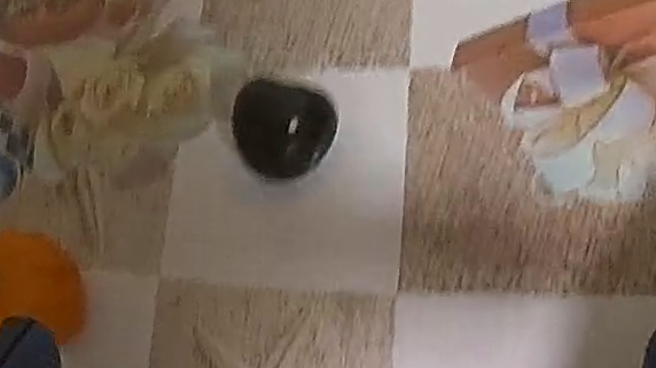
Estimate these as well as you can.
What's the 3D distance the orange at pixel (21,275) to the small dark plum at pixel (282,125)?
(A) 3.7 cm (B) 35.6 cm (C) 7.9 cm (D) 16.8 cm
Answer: C
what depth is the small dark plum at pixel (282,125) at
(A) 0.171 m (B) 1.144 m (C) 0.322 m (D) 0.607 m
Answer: A
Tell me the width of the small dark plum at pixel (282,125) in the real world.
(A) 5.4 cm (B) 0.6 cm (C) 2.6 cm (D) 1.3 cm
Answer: C
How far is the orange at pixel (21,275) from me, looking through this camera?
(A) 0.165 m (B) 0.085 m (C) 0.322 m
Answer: A
